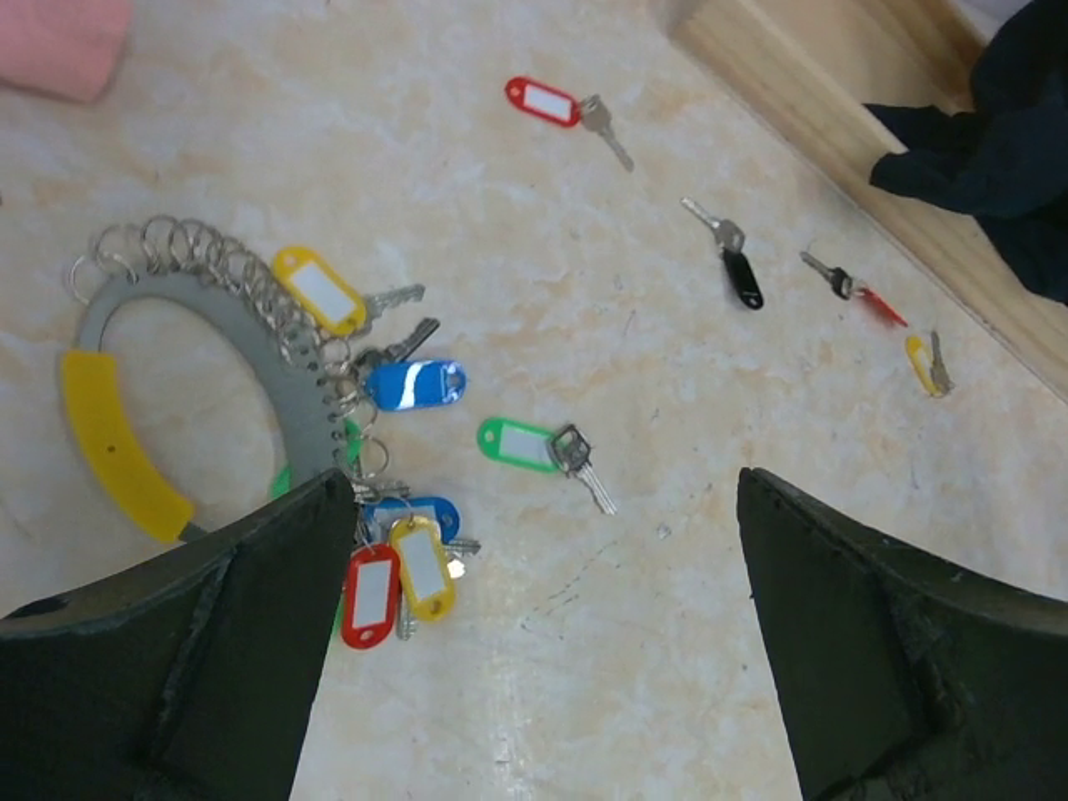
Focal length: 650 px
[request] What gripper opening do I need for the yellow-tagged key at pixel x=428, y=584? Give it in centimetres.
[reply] 2.1
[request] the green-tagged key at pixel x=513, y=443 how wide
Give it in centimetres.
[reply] 2.1
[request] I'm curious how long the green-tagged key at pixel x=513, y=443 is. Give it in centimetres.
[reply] 3.9
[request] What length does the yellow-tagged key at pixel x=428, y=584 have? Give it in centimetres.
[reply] 4.8
